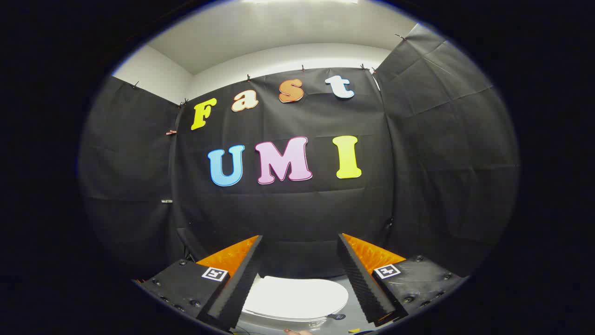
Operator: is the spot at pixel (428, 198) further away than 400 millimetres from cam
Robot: Yes
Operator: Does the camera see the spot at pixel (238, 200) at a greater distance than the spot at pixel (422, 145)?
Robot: Yes
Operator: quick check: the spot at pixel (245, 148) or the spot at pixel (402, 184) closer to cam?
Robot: The spot at pixel (402, 184)
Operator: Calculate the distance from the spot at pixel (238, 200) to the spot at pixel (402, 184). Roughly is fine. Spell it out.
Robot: One thousand sixty-three millimetres
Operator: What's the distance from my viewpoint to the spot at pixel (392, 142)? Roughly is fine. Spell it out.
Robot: Eight hundred forty-five millimetres
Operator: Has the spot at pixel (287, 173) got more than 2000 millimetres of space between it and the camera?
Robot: No
